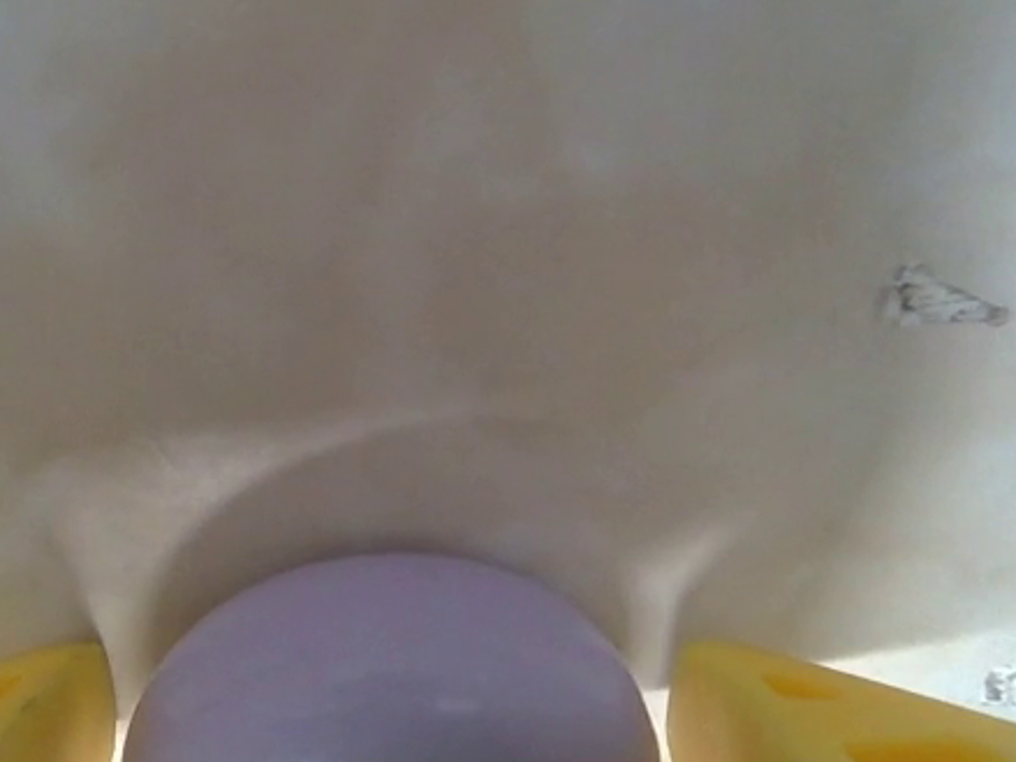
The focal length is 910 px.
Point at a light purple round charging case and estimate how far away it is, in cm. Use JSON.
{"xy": [378, 719], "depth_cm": 7.5}
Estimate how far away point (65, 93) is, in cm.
6.3
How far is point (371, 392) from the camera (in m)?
0.077
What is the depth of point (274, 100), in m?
0.064
